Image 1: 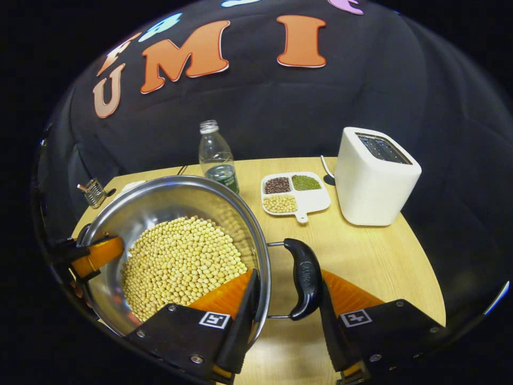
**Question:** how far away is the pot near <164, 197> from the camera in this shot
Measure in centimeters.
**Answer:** about 21.4 cm

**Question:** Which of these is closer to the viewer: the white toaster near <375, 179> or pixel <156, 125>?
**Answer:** the white toaster near <375, 179>

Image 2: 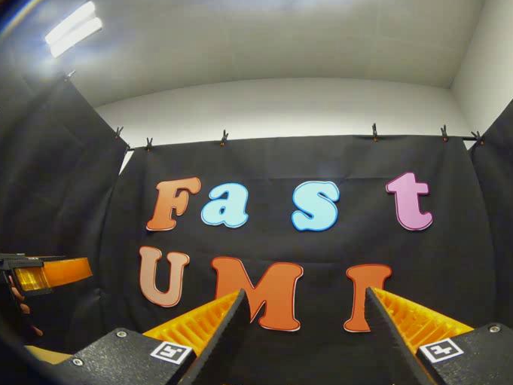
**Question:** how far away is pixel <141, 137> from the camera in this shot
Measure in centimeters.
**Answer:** about 231.7 cm

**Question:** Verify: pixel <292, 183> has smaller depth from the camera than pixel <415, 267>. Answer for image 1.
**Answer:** no

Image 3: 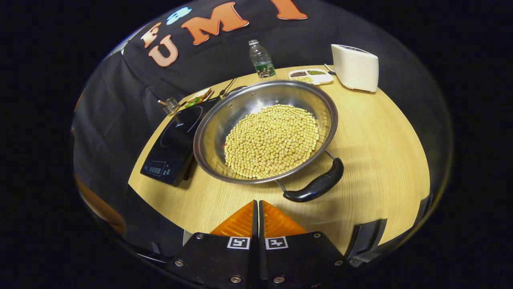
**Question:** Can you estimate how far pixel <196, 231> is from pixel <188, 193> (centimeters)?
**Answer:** about 9.8 cm

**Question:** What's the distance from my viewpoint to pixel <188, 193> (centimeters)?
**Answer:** about 23.8 cm

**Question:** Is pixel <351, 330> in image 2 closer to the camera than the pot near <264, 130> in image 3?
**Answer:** no

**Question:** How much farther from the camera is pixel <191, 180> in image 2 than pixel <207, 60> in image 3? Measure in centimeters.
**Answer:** 60.1 cm

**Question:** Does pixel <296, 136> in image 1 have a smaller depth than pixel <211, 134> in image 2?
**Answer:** yes

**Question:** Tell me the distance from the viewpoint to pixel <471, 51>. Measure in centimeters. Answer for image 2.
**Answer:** about 113.0 cm

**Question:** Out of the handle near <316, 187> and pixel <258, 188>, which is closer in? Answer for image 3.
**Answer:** the handle near <316, 187>

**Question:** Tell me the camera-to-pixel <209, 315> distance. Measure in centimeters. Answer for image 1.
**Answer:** about 6.0 cm

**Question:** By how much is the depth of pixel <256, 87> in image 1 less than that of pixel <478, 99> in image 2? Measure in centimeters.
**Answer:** 81.5 cm

